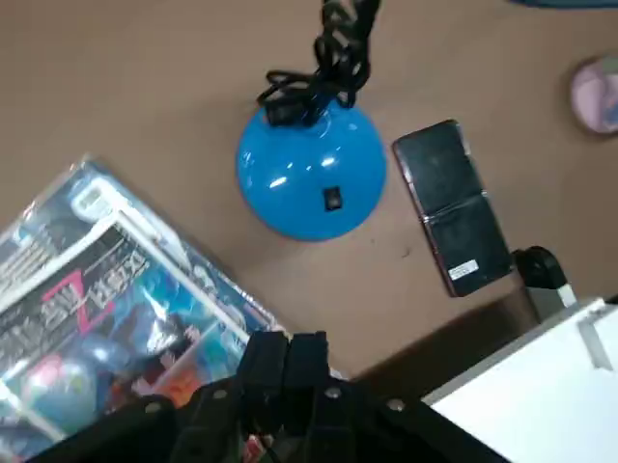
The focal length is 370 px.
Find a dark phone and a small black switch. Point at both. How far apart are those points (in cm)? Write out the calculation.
Dark phone: at (462, 229), depth ≈ 37.1 cm
Small black switch: at (333, 202), depth ≈ 31.7 cm
Offset in the image plane ≈ 13.3 cm
Depth offset = 37.1 − 31.7 = 5.4 cm
Distance = √(offset in the image plane² + depth offset²) = √(13.3² + 5.4²) = 14.4 cm
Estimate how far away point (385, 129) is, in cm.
36.8
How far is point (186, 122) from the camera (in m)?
0.33
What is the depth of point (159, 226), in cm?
31.5
